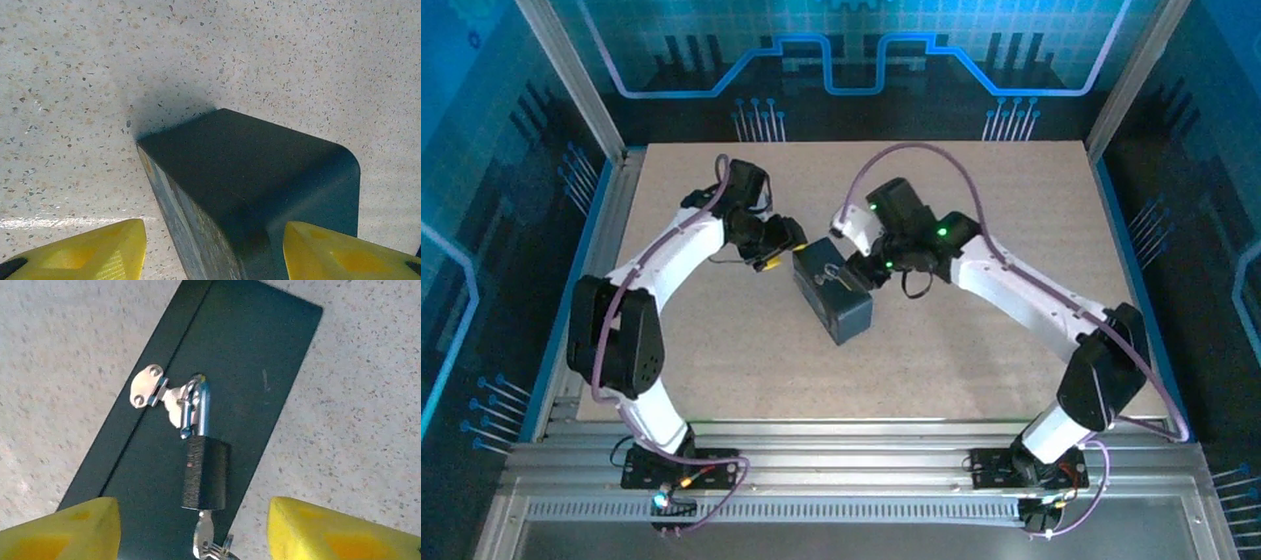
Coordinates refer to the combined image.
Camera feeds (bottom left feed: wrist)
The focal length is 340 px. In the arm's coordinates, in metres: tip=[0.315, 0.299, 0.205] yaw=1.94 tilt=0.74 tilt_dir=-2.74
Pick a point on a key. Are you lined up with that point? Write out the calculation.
Key: at (209, 536)
Going straight down, the gripper lands at: (196, 505)
Offset right in the picture ≈ 0.006 m
Offset up in the picture ≈ -0.013 m
Picture right, in the arm's axes = (cos(yaw), sin(yaw)) = (cos(1.94), sin(1.94)) = (-0.361, 0.933)
Picture up, in the arm's axes = (-sin(yaw), cos(yaw)) = (-0.933, -0.361)
Move = offset right × picture right + offset up × picture up = 0.006 × (-0.361, 0.933) + (-0.013) × (-0.933, -0.361) = (0.010, 0.010) m
Target = tip + move = (0.315, 0.299) + (0.010, 0.010) = (0.325, 0.309) m
Length of the move = √(0.010² + 0.010²) = 0.014 m
Lined up (within 0.02 m)? 0.014 < 0.02, so yes
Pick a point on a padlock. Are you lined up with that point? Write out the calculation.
Padlock: at (205, 474)
Going straight down, the gripper lands at: (196, 505)
Offset right in the picture ≈ 0.005 m
Offset up in the picture ≈ 0.012 m
Picture right, in the arm's axes = (cos(yaw), sin(yaw)) = (cos(1.94), sin(1.94)) = (-0.361, 0.933)
Picture up, in the arm's axes = (-sin(yaw), cos(yaw)) = (-0.933, -0.361)
Move = offset right × picture right + offset up × picture up = 0.005 × (-0.361, 0.933) + 0.012 × (-0.933, -0.361) = (-0.013, 0.000) m
Target = tip + move = (0.315, 0.299) + (-0.013, 0.000) = (0.302, 0.299) m
Length of the move = √((-0.013)² + 0.000²) = 0.013 m
Lined up (within 0.02 m)? 0.013 < 0.02, so yes
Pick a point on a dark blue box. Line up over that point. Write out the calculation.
Dark blue box: at (256, 350)
Going straight down, the gripper lands at: (196, 505)
Offset right in the picture ≈ 0.032 m
Offset up in the picture ≈ 0.074 m
Picture right, in the arm's axes = (cos(yaw), sin(yaw)) = (cos(1.94), sin(1.94)) = (-0.361, 0.933)
Picture up, in the arm's axes = (-sin(yaw), cos(yaw)) = (-0.933, -0.361)
Move = offset right × picture right + offset up × picture up = 0.032 × (-0.361, 0.933) + 0.074 × (-0.933, -0.361) = (-0.081, 0.003) m
Target = tip + move = (0.315, 0.299) + (-0.081, 0.003) = (0.234, 0.302) m
Length of the move = √((-0.081)² + 0.003²) = 0.081 m
Lined up before the move (within 0.02 m)? 0.081 ≥ 0.02, so no
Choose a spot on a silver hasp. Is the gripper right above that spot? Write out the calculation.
Silver hasp: at (145, 387)
Going straight down, the gripper lands at: (196, 505)
Offset right in the picture ≈ -0.024 m
Offset up in the picture ≈ 0.054 m
Picture right, in the arm's axes = (cos(yaw), sin(yaw)) = (cos(1.94), sin(1.94)) = (-0.361, 0.933)
Picture up, in the arm's axes = (-sin(yaw), cos(yaw)) = (-0.933, -0.361)
Move = offset right × picture right + offset up × picture up = -0.024 × (-0.361, 0.933) + 0.054 × (-0.933, -0.361) = (-0.042, -0.042) m
Target = tip + move = (0.315, 0.299) + (-0.042, -0.042) = (0.273, 0.257) m
Length of the move = √((-0.042)² + (-0.042)²) = 0.059 m
Lined up (within 0.02 m)? 0.059 ≥ 0.02, so no
